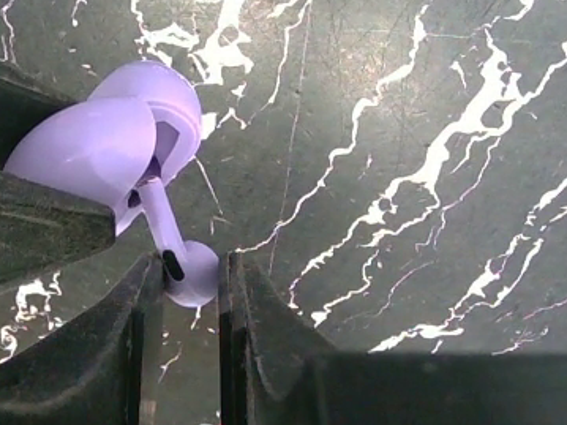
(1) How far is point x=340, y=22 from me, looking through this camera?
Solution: Approx. 224mm
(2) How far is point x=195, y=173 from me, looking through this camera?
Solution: Approx. 267mm
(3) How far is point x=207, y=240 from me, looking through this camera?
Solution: Approx. 291mm
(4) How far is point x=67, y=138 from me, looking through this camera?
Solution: Approx. 115mm
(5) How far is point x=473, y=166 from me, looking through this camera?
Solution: Approx. 260mm
